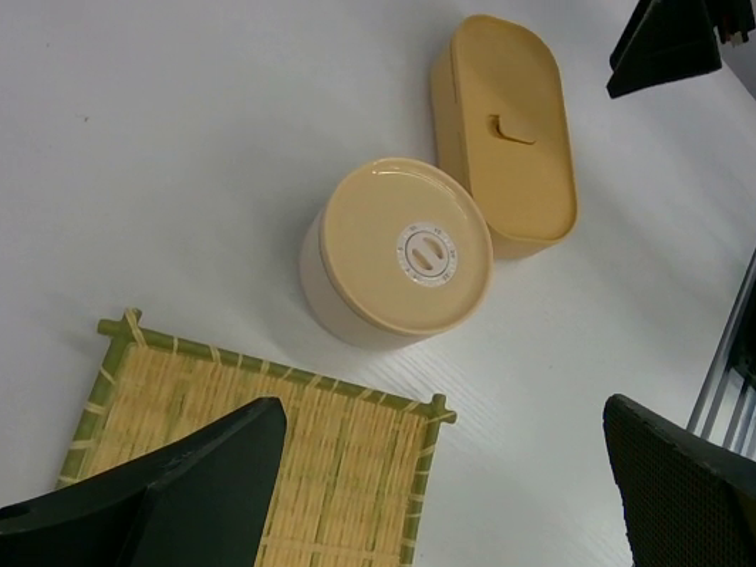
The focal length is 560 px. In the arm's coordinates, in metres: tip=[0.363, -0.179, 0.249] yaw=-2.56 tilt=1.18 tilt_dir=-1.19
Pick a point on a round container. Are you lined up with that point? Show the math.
Round container: pixel (397, 259)
Spot straight below the gripper: (286, 457)
Gap right in the image ≈ 0.047 m
Gap up in the image ≈ 0.117 m
Image right, in the arm's axes = (cos(yaw), sin(yaw)) = (cos(-2.56), sin(-2.56)) = (-0.836, -0.549)
Image up, in the arm's axes = (-sin(yaw), cos(yaw)) = (0.549, -0.836)
Move = gap right × image right + gap up × image up = 0.047 × (-0.836, -0.549) + 0.117 × (0.549, -0.836) = (0.025, -0.124) m
New position = tip + move = (0.363, -0.179) + (0.025, -0.124) = (0.388, -0.303) m
Distance to move = √(0.025² + (-0.124)²) = 0.126 m
Lined up (within 0.02 m)? 0.126 ≥ 0.02, so no
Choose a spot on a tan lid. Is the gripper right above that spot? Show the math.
Tan lid: pixel (505, 68)
Spot straight below the gripper: (286, 457)
Gap right in the image ≈ 0.140 m
Gap up in the image ≈ 0.303 m
Image right, in the arm's axes = (cos(yaw), sin(yaw)) = (cos(-2.56), sin(-2.56)) = (-0.836, -0.549)
Image up, in the arm's axes = (-sin(yaw), cos(yaw)) = (0.549, -0.836)
Move = gap right × image right + gap up × image up = 0.140 × (-0.836, -0.549) + 0.303 × (0.549, -0.836) = (0.049, -0.330) m
New position = tip + move = (0.363, -0.179) + (0.049, -0.330) = (0.412, -0.509) m
Distance to move = √(0.049² + (-0.330)²) = 0.334 m
Lined up (within 0.02 m)? 0.334 ≥ 0.02, so no
